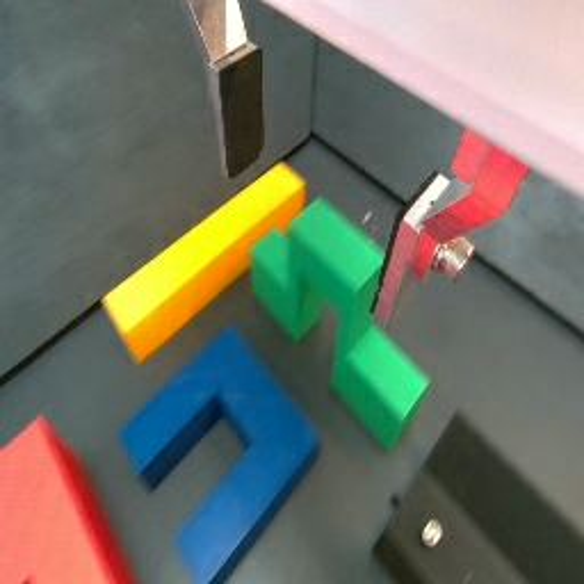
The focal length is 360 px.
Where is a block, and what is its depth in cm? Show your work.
Location: (156, 302)
Endpoints: (119, 334), (296, 176)
Apparent span = sqrt((296 - 119)**2 + (334 - 176)**2) = 237 px
Physical span ~ 20.0 cm
Distance = focal length * physical span / apparent span = 360 * 20.0 / 237 = 30.4 cm
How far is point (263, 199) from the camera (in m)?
0.348
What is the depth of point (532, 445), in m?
0.267
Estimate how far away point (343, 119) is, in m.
0.433
